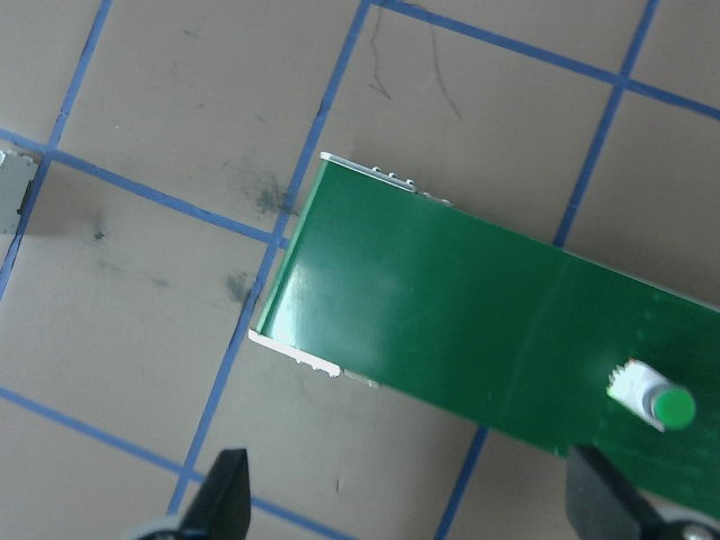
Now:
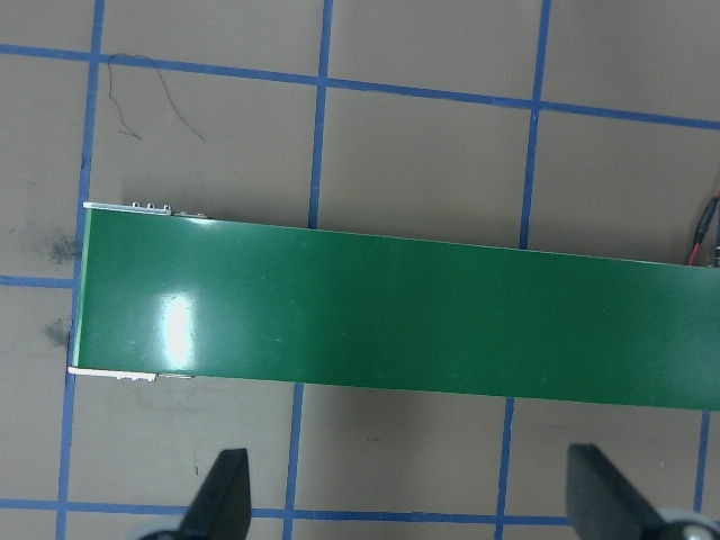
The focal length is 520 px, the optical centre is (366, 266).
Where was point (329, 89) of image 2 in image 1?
[626, 92]
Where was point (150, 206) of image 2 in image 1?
[392, 175]
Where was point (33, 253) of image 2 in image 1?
[240, 193]
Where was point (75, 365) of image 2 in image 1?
[258, 330]
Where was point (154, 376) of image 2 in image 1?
[339, 372]
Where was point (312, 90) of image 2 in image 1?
[605, 89]
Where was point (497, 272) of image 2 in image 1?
out of view
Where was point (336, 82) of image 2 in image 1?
[638, 87]
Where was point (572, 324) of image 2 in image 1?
out of view
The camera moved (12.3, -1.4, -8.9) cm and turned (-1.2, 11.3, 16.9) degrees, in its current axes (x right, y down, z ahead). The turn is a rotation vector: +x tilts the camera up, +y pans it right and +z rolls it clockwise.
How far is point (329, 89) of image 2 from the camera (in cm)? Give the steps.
Same point in image 1: (626, 92)
Lens distortion: small
With the camera's turn undone = (626, 92) rotated by (1.2, -11.3, -16.9) degrees = (453, 41)
Disparity in x = 453 - 329 = 124 px
Pixels from centre = 453 - 366 = 87 px
Depth = (focal length * move right - pixels from centre * move ahead) / disparity = (520 * 12.3 - 87 * (-8.9)) / 124 = (6396 - (-774.3)) / 124 = 7170.3 / 124 = 57.8 cm
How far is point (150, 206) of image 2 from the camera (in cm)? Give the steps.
Same point in image 1: (392, 175)
Lens distortion: small
With the camera's turn undone = (392, 175) rotated by (1.2, -11.3, -16.9) degrees = (260, 174)
Disparity in x = 260 - 150 = 110 px
Pixels from centre = 260 - 366 = -106 px
Depth = (focal length * move right - pixels from centre * move ahead) / disparity = (520 * 12.3 - (-106) * (-8.9)) / 110 = (6396 - 943.4) / 110 = 5452.6 / 110 = 49.6 cm
